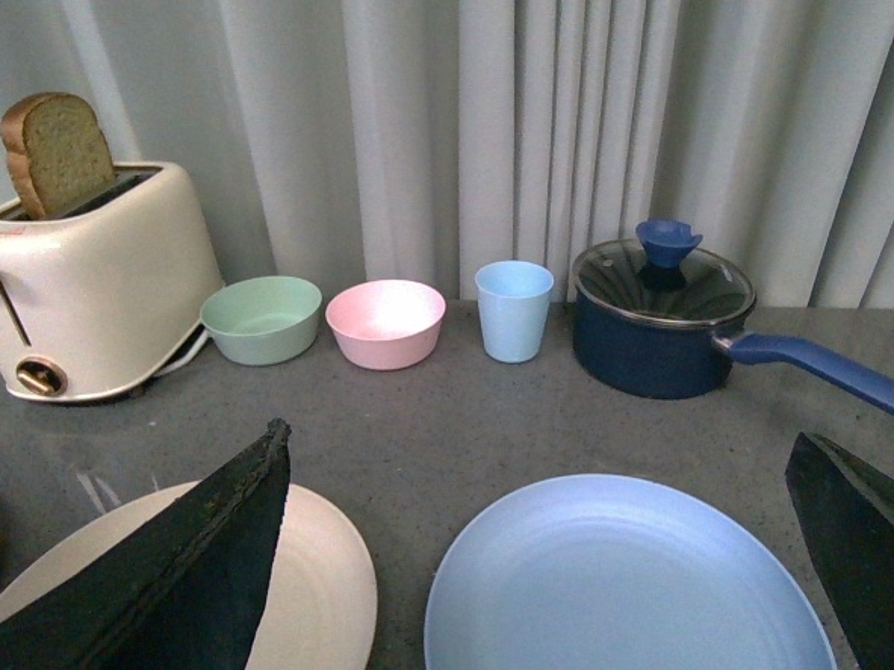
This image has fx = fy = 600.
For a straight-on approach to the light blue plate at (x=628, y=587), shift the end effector 3.3in right and 10.7in down.
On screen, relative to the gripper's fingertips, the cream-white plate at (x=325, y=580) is lower.
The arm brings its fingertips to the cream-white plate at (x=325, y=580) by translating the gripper 4.2in left, 10.2in down and 6.4in forward.
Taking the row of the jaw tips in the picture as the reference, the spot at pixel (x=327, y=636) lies below it.
